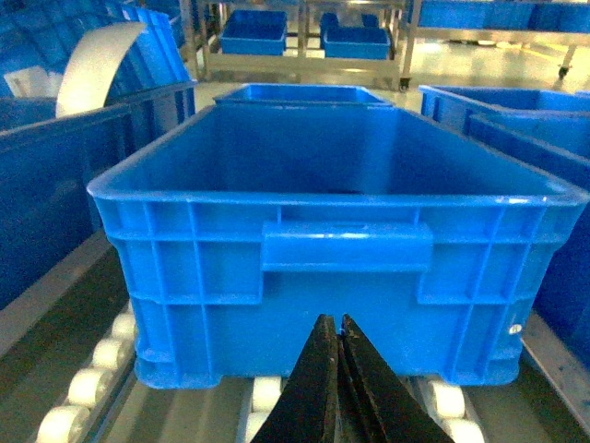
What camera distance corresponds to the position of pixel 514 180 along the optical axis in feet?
0.972

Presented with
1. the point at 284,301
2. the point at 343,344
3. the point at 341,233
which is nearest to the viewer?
the point at 343,344

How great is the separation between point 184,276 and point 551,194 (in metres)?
0.257

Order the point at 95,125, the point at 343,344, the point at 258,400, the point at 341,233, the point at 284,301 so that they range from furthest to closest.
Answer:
the point at 95,125, the point at 258,400, the point at 284,301, the point at 341,233, the point at 343,344

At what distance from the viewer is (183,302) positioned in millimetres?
248

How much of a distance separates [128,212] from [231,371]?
149 mm

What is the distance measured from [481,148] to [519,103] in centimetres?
80.3

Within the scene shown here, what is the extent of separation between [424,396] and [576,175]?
239mm

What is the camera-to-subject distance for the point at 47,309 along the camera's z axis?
0.346m

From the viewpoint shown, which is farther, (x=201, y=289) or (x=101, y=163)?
(x=101, y=163)

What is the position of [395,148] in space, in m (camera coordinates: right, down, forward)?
(0.150, -0.133, 0.601)

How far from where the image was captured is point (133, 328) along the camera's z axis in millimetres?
360

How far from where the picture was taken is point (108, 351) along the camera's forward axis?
33.4 cm

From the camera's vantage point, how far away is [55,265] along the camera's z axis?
42.6 centimetres

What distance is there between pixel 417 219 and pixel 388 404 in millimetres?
169

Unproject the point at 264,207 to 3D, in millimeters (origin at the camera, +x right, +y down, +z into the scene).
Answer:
(-23, -13, 219)

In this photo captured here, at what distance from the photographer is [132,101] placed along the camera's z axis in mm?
636

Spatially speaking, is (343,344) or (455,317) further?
(455,317)

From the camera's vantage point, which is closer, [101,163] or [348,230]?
[348,230]

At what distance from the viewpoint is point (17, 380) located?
31.0 centimetres

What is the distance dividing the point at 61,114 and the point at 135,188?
1.317ft

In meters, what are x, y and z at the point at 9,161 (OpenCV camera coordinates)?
(-0.278, -0.065, 0.350)

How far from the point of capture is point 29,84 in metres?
0.618
